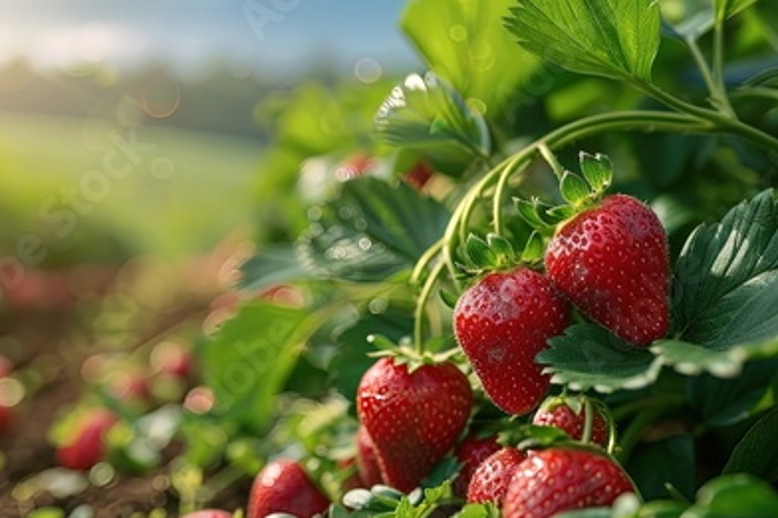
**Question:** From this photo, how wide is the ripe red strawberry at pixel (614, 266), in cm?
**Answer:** 3.1 cm

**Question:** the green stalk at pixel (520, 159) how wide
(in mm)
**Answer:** 3 mm

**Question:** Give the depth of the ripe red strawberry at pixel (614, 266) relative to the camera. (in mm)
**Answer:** 512 mm

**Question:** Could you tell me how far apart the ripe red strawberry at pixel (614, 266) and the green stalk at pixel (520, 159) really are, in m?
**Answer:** 0.056 m

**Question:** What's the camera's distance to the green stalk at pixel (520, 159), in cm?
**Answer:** 55.4 cm

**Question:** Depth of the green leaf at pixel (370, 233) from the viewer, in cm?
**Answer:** 61.8 cm

